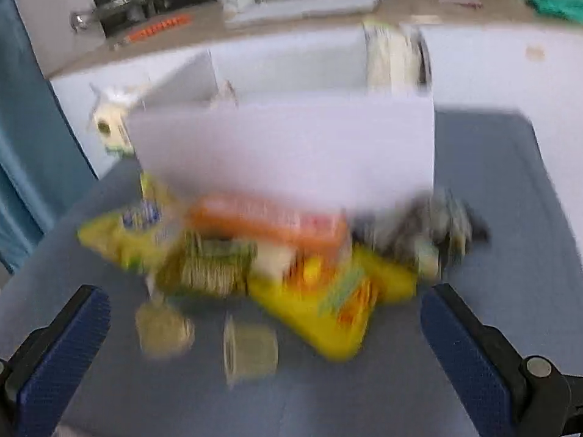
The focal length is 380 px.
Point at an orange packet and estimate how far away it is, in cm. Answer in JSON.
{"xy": [215, 215], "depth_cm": 30.1}
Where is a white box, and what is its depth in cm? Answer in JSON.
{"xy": [303, 137], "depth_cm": 30.0}
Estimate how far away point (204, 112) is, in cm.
31.2
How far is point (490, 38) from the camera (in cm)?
39.3
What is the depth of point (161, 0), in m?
1.089
